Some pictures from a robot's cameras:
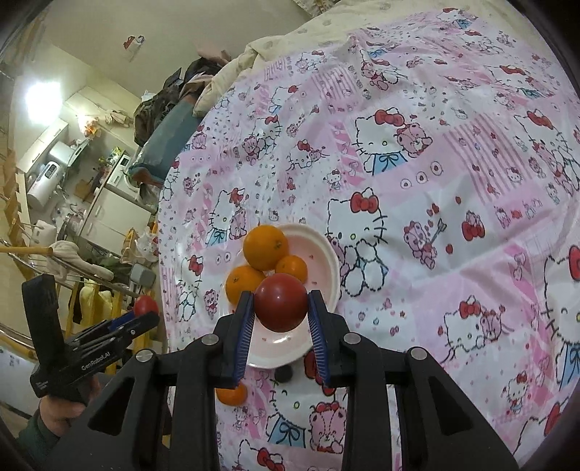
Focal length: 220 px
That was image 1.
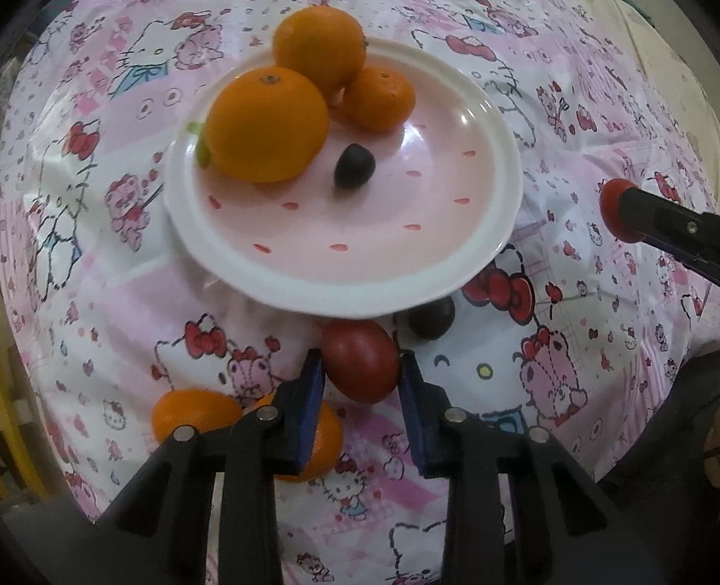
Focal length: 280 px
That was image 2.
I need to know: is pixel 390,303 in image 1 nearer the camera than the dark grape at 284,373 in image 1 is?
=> yes
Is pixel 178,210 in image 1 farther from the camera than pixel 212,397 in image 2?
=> yes
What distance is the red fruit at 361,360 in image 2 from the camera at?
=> 0.105 m
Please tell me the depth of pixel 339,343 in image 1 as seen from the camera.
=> 0.078 m
